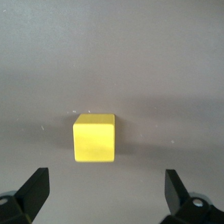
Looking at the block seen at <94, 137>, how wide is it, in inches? 2.0 in
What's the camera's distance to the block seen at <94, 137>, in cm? 24.4 cm
